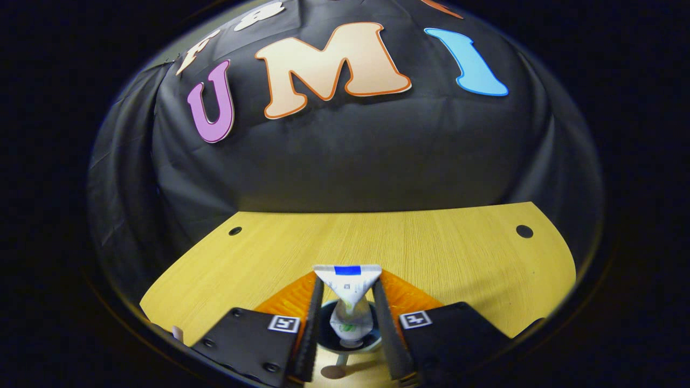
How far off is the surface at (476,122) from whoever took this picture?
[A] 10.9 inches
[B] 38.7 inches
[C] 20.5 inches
[A]
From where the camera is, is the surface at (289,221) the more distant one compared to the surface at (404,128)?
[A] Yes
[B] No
[A]
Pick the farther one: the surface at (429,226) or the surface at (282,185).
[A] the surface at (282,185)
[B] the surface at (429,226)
[A]
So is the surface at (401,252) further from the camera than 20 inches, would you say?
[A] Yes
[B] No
[B]
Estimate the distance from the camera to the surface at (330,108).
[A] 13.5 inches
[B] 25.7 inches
[A]
